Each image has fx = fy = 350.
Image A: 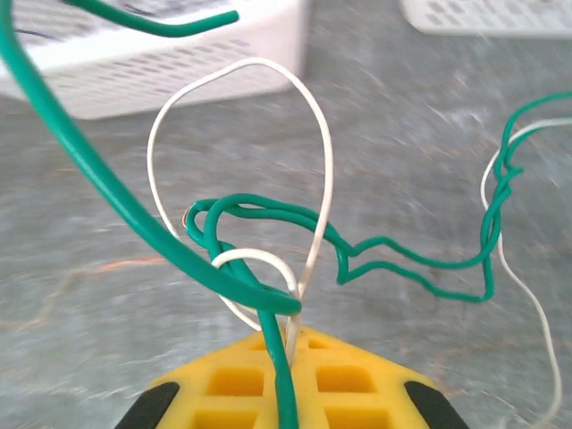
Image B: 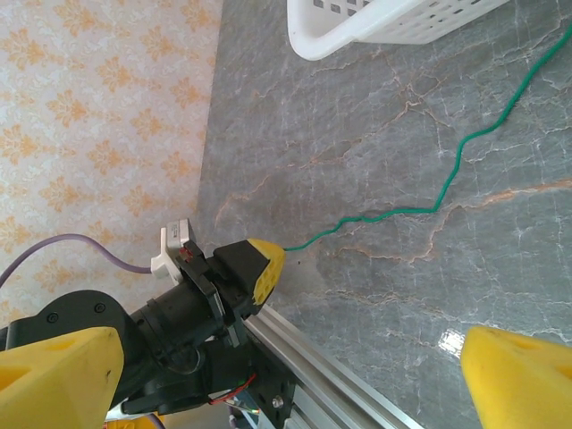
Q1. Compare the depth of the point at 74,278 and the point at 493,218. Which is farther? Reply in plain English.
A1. The point at 74,278, by depth.

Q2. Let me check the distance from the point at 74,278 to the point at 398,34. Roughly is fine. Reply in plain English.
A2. Looks like 64 cm.

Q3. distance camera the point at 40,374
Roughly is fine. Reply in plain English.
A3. That's 7 cm.

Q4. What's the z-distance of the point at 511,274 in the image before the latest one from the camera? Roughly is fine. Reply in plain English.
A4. 19 cm or so.

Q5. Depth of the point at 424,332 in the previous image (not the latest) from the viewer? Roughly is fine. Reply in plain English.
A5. Somewhere near 19 cm.

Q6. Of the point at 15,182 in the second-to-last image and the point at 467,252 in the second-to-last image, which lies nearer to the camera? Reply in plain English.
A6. Should be the point at 467,252 in the second-to-last image.

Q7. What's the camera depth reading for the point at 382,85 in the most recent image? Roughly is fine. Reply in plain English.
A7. I'd estimate 31 cm.

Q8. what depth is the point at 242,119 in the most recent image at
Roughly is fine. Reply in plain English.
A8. Around 53 cm.

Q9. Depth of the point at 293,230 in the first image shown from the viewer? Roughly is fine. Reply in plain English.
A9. The point at 293,230 in the first image shown sits about 23 cm away.

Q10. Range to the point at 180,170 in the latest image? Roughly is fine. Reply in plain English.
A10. Its depth is about 68 cm.

